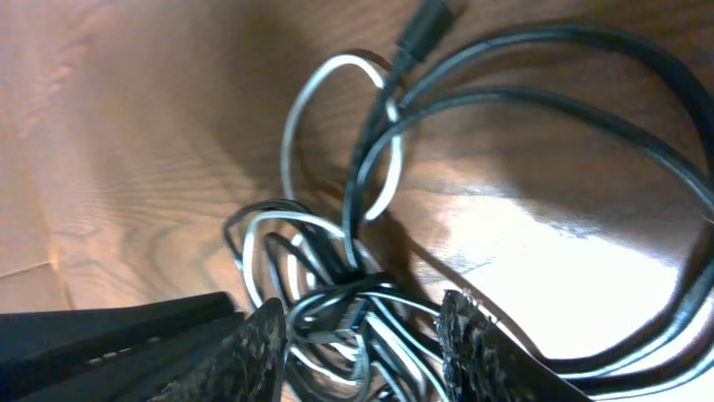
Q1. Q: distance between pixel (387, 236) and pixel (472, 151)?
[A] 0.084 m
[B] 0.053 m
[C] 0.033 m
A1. [B]

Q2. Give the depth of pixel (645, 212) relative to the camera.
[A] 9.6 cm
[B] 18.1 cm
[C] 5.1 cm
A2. [A]

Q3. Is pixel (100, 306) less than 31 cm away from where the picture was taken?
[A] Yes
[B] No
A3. [B]

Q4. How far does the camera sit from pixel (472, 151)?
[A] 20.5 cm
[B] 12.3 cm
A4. [B]

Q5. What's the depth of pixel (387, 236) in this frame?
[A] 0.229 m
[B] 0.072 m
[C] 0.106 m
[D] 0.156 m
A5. [D]

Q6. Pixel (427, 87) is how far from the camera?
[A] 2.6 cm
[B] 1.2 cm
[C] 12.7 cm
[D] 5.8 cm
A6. [C]

